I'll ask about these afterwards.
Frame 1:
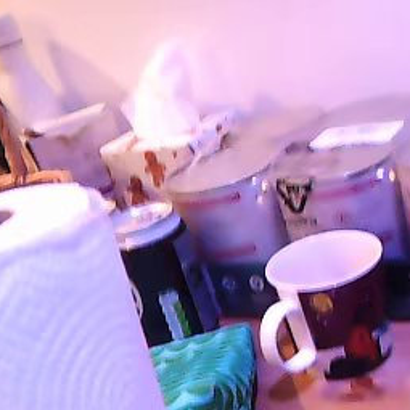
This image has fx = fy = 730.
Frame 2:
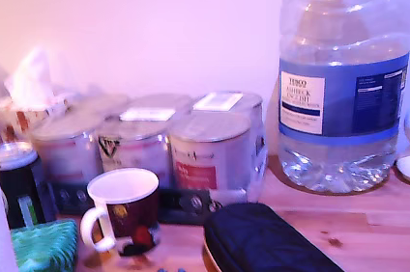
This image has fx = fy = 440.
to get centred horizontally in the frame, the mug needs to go right.
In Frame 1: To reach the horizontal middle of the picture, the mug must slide left.
